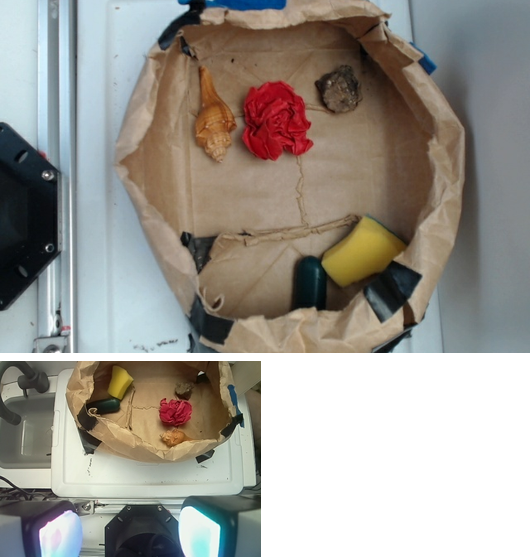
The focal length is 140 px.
Going straight from the grey sink at x=26, y=438 to the white lid at x=143, y=478 covers 0.318 metres.
The white lid at x=143, y=478 lies at roughly 0.294 metres from the camera.
The camera sees the spot at x=179, y=428 at a depth of 0.290 metres.
The shell at x=175, y=436 lies at a distance from the spot at x=136, y=440 of about 0.122 metres.
The camera sees the shell at x=175, y=436 at a depth of 0.263 metres.
Measured point to point, the spot at x=96, y=397 and the spot at x=150, y=465 are 0.192 metres apart.
